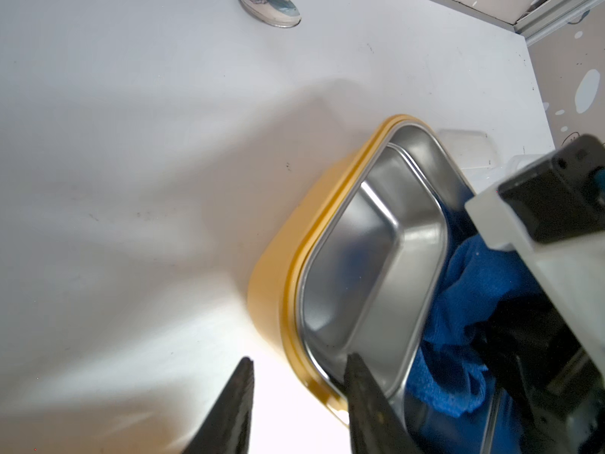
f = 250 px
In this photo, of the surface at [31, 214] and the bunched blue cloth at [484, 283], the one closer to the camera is the surface at [31, 214].
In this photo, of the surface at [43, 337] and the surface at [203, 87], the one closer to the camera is the surface at [43, 337].
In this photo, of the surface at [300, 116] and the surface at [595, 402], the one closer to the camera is the surface at [595, 402].
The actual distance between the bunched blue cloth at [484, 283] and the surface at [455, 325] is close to 3 centimeters.
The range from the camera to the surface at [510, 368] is 14 centimeters.
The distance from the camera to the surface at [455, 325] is 16 centimeters.
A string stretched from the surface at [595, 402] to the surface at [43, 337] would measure 23 centimeters.
